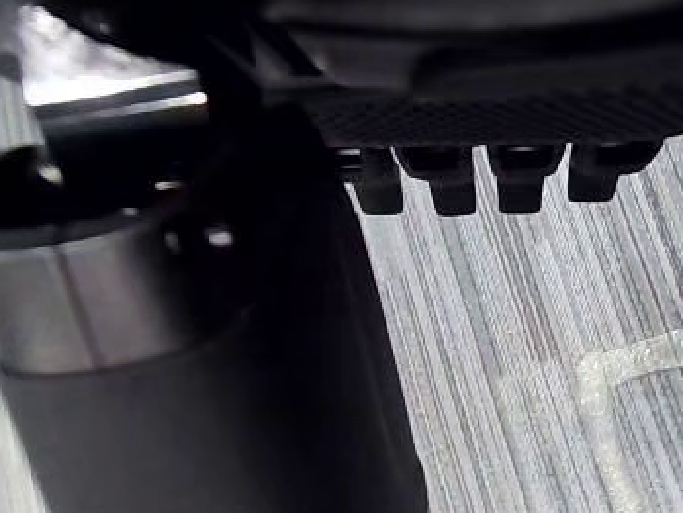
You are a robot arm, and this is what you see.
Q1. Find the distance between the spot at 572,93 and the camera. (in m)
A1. 0.059 m.

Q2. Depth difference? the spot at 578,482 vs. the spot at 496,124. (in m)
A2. 0.529 m.

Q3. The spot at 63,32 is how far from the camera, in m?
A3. 0.055 m.

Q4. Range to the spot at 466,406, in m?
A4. 0.697 m.

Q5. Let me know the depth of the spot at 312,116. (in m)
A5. 0.066 m.

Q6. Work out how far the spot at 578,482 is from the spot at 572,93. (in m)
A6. 0.643 m.

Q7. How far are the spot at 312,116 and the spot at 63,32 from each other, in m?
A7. 0.023 m.

